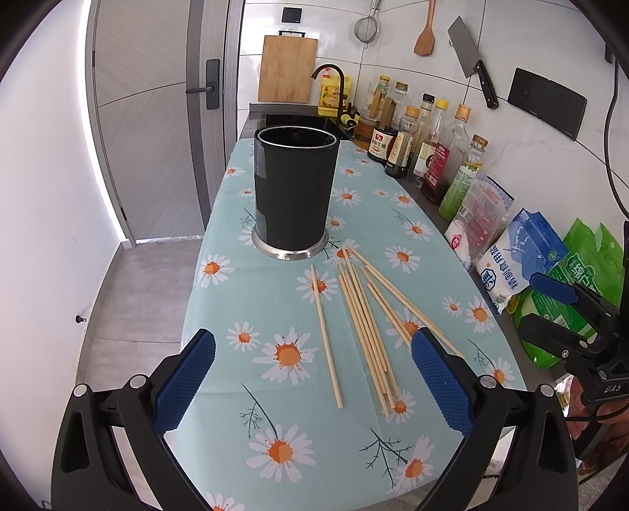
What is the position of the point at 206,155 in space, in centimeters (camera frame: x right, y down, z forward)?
(-62.5, -61.0, 118.4)

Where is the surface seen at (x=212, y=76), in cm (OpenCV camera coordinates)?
(-51.2, -92.1, 84.8)

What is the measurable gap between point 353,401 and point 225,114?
1.328 m

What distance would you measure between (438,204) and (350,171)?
0.237 meters

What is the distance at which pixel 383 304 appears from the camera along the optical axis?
0.309m

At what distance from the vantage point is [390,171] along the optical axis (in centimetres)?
60.2

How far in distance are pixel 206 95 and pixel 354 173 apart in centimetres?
97.2

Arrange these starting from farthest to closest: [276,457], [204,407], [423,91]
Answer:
[423,91] → [204,407] → [276,457]

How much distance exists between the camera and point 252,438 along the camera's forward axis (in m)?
0.181

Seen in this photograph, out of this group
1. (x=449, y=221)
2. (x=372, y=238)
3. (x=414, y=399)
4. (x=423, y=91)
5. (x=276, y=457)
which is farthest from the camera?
(x=423, y=91)

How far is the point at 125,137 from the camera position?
3.060 feet

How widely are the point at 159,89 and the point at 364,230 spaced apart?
129.8 centimetres

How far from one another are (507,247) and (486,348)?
0.568 feet

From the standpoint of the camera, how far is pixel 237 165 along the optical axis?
55.0 cm

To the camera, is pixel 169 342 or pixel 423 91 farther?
pixel 169 342

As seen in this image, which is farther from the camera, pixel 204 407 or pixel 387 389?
pixel 387 389

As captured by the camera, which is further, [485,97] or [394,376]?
[485,97]

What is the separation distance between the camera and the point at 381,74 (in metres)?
0.759

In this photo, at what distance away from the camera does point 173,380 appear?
68 millimetres

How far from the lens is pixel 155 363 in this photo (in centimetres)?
97.0

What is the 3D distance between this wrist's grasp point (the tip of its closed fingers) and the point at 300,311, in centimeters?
16.4

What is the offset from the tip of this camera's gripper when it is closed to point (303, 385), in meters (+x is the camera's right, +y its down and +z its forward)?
(-0.013, 0.091, 0.097)

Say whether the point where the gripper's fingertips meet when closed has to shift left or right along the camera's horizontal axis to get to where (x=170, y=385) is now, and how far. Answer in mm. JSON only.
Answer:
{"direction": "left", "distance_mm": 50}

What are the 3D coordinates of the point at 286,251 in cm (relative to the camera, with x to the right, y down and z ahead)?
(-4.2, -1.6, 34.7)

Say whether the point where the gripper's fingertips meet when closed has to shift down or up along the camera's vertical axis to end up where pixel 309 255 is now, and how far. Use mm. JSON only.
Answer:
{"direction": "up", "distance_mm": 46}

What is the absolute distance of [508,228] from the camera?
31.5cm

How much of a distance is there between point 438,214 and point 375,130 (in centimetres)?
31.6
